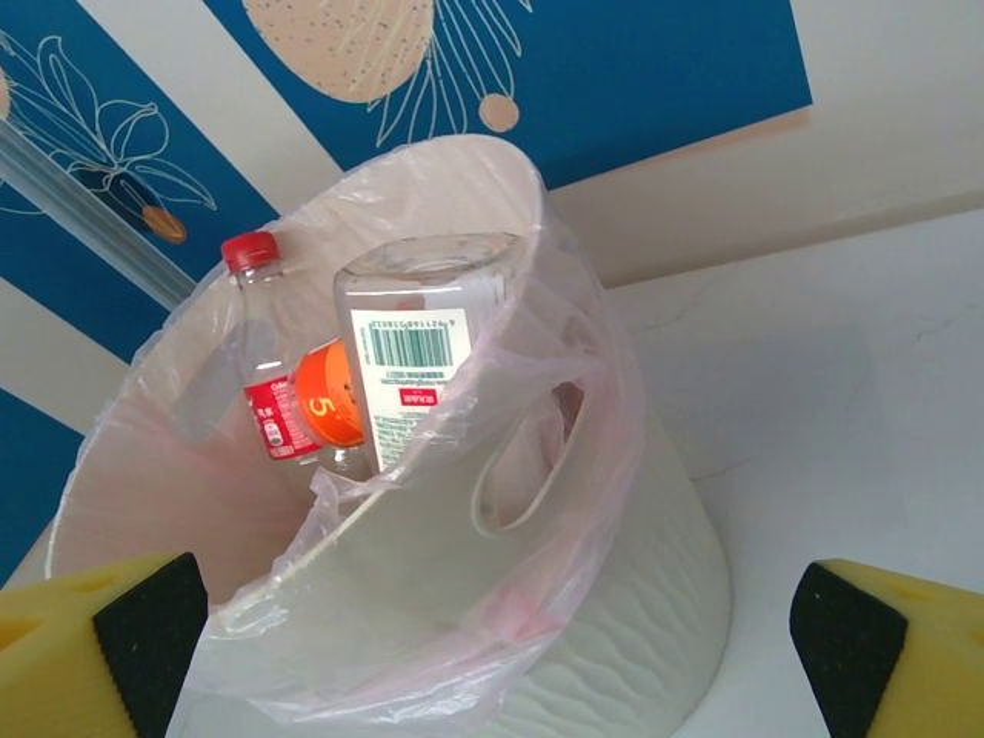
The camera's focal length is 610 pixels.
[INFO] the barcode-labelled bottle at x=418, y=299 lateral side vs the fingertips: Left
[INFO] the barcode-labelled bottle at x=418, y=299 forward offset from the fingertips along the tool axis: 98 millimeters
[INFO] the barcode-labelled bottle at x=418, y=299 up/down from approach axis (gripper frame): Up by 11 millimeters
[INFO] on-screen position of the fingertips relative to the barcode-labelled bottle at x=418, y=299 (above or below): Below
